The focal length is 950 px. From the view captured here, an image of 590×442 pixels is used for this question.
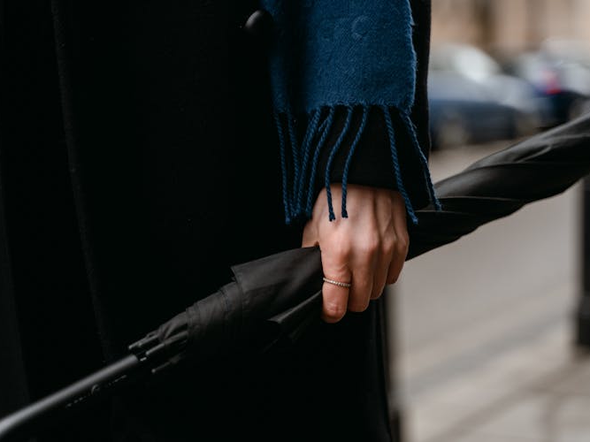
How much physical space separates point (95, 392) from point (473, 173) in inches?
21.9

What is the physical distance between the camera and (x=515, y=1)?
98.1ft

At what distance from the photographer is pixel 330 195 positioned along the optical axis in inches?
46.1

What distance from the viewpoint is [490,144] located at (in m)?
15.6

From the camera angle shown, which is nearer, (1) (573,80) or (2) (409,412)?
(2) (409,412)

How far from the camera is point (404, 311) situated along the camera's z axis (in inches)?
219

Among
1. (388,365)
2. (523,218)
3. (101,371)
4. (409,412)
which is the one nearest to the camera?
(101,371)

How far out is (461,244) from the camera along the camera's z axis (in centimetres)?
730

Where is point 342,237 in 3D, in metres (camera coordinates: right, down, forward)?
(0.06, 0.02, 1.17)

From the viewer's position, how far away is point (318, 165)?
3.93ft

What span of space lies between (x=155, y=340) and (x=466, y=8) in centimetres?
2807

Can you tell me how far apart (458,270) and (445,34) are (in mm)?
21352

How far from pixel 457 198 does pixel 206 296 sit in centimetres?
36

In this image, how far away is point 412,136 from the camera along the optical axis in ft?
3.90

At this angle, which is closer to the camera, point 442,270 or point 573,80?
point 442,270

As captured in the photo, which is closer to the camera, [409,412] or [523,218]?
[409,412]

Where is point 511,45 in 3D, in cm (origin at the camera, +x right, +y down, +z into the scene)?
(667, -540, 2918)

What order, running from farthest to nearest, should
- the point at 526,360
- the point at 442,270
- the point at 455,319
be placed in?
1. the point at 442,270
2. the point at 455,319
3. the point at 526,360

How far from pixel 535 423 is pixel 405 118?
2.61 metres

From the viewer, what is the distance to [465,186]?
4.02 feet

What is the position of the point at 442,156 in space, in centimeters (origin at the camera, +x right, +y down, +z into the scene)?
(215, -95, 1384)

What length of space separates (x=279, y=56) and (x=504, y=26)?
29410 mm

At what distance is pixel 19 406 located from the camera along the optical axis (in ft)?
4.45
